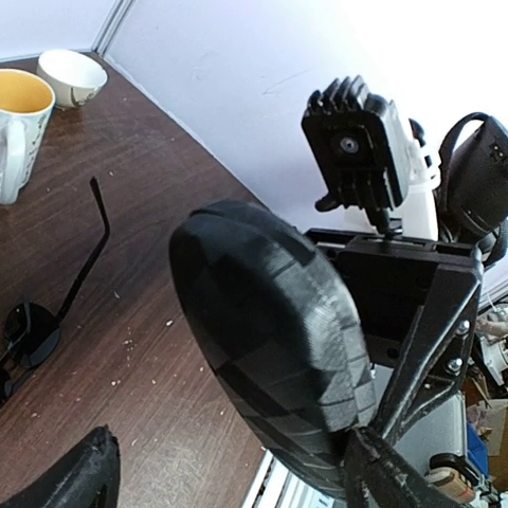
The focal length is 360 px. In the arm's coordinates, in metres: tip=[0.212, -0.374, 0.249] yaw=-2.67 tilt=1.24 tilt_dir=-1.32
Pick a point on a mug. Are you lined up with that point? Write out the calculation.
Mug: pixel (6, 127)
Going straight down, the gripper lands at: (71, 488)
Offset right in the picture: about -0.172 m
Offset up in the picture: about 0.254 m
Picture right, in the arm's axes = (cos(yaw), sin(yaw)) = (cos(-2.67), sin(-2.67)) = (-0.891, -0.454)
Picture up, in the arm's axes = (-sin(yaw), cos(yaw)) = (0.454, -0.891)
Move = offset right * picture right + offset up * picture up = -0.172 * (-0.891, -0.454) + 0.254 * (0.454, -0.891) = (0.269, -0.148) m
New position = tip + move = (0.212, -0.374) + (0.269, -0.148) = (0.481, -0.522) m
Length of the move = sqrt(0.269^2 + (-0.148)^2) = 0.307 m
Lined up (within 0.02 m)? 0.307 >= 0.02, so no
